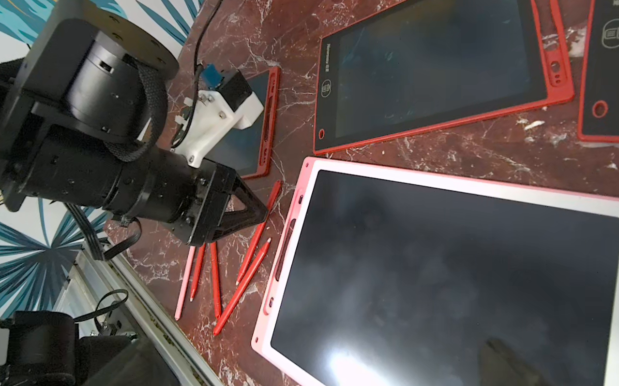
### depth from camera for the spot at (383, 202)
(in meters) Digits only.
0.286

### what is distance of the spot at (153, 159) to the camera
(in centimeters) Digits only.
25.4

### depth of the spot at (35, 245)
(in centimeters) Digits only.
59.6

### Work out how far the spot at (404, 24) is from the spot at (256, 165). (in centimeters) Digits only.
22.1

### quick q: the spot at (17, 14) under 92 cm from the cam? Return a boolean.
true

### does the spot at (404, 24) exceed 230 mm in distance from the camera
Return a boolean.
true

